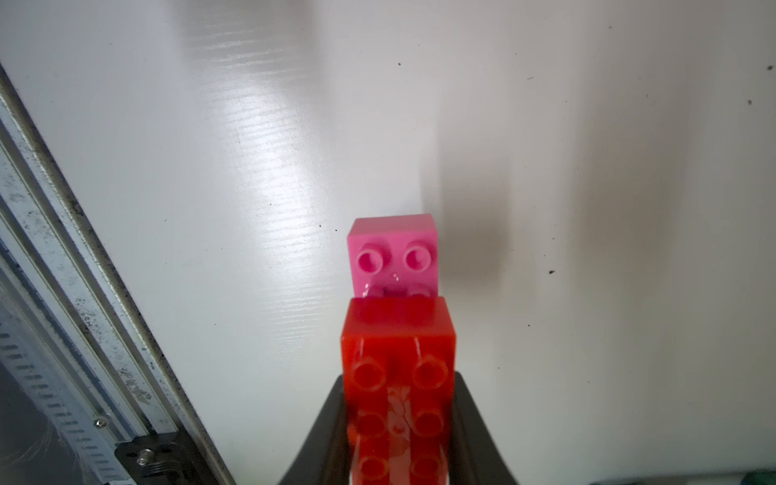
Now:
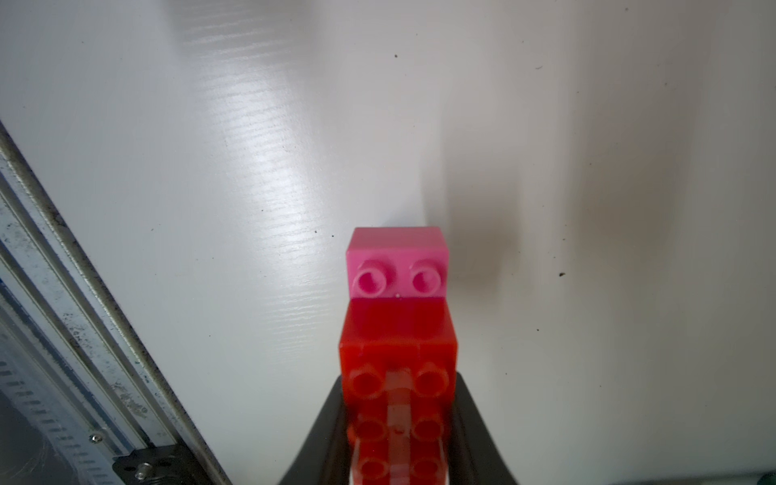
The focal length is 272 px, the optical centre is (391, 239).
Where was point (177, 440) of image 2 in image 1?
[179, 428]
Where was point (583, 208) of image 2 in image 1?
[573, 209]
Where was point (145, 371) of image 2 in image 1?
[151, 357]
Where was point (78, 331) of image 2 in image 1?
[88, 317]
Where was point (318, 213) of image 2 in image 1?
[322, 208]
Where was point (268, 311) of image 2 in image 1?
[272, 301]
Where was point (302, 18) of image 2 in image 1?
[314, 26]
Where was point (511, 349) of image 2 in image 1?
[505, 345]
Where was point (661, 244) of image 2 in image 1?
[647, 245]
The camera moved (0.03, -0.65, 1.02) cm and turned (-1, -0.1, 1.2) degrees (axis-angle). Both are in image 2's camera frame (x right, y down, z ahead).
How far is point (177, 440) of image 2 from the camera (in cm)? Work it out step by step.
Match in image 1: (179, 428)
Lens distortion: small, but non-square pixels can throw off triangulation
Estimated depth ~ 26.8 cm
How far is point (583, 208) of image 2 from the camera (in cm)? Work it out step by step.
Match in image 1: (573, 209)
Lens distortion: small
Corrected for the turn = (573, 209) rotated by (1, 0.1, -1.2) degrees = (573, 200)
Disparity in x = 573 - 583 = -10 px
Pixels from centre = 573 - 391 = 182 px
Depth = (focal length * move right - pixels from centre * move ahead) / disparity = (272 * 0.03 - 182 * 1.02) / (-10) = (8.16 - 185.64) / (-10) = -177.48 / (-10) = 17.7 cm
